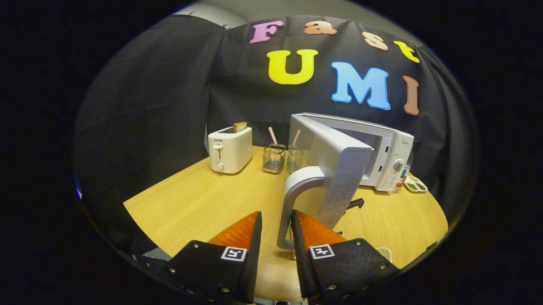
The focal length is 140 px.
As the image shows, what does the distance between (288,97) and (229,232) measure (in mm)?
787

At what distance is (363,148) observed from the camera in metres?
0.094

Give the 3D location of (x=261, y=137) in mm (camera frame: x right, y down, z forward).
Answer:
(-88, -149, 851)

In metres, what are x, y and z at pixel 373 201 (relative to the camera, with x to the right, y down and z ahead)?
(0.303, 0.155, 0.333)

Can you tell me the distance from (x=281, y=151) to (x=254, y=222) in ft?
1.417

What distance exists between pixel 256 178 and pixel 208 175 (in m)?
0.185

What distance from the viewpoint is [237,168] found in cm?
49.8

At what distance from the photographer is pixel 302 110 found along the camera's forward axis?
0.725 m

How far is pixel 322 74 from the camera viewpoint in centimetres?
60.7

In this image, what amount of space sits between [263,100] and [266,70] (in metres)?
0.233

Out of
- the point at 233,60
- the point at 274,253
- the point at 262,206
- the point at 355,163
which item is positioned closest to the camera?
the point at 355,163

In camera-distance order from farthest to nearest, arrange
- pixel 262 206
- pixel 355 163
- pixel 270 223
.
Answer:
pixel 262 206 > pixel 270 223 > pixel 355 163

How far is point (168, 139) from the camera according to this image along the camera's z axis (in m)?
0.626

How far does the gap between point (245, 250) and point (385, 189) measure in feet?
1.641

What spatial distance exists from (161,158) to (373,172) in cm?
100.6

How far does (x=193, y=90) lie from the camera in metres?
0.672

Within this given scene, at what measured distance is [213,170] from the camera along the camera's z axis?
0.510 metres

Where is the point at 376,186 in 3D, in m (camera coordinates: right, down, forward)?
(0.351, 0.113, 0.383)

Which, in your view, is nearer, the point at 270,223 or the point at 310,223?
the point at 310,223

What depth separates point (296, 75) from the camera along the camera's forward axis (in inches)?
25.77

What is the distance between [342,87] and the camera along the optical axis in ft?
1.956

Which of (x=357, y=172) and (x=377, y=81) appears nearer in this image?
(x=357, y=172)

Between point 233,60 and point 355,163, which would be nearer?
point 355,163
